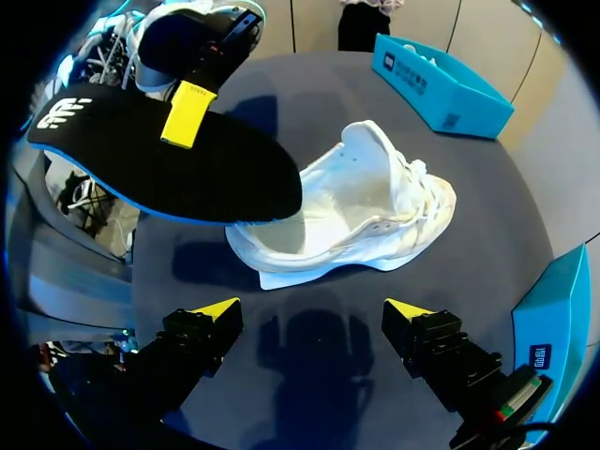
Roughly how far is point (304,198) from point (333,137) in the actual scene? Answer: 18.7 cm
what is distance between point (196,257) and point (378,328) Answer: 26.1 cm
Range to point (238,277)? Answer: 23.5 cm
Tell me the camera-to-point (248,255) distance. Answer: 14.9 cm
